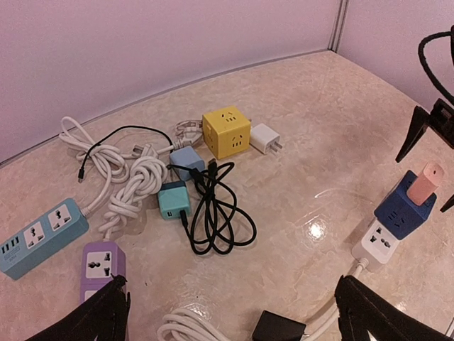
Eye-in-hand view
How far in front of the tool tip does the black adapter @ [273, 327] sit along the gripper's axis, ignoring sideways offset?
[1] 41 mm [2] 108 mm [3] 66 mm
[3]

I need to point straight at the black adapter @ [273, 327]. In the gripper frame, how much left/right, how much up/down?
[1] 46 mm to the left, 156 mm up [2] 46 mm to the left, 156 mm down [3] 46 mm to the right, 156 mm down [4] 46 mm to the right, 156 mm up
[3]

